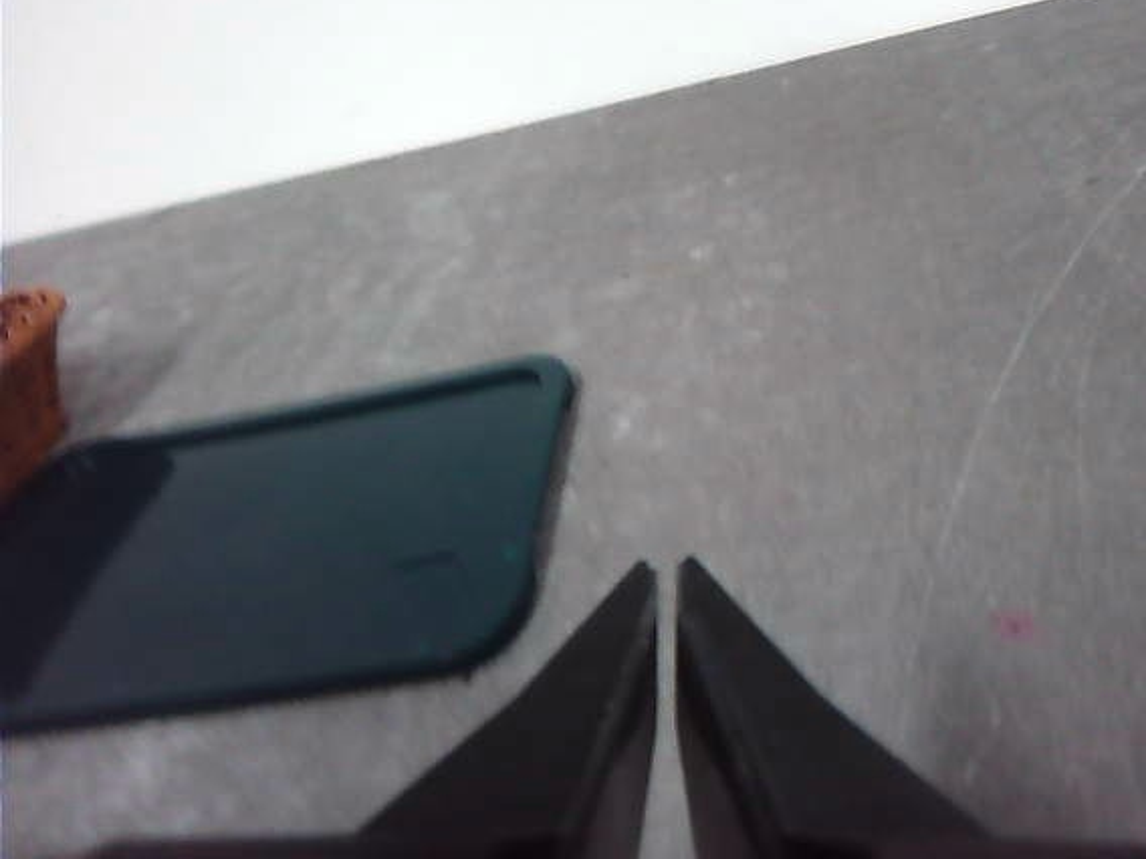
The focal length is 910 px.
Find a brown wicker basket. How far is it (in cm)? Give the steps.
Position in the image: (33, 420)
Endpoints: (33, 289), (33, 470)
Apparent size = 470 - 289 = 181 px
Real size ≈ 9.3 cm
Depth = focal length · real size / apparent size = 910 · 9.3 / 181 = 46.8 cm
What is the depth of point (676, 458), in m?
0.335
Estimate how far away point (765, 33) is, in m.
0.674
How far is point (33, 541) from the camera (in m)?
0.392
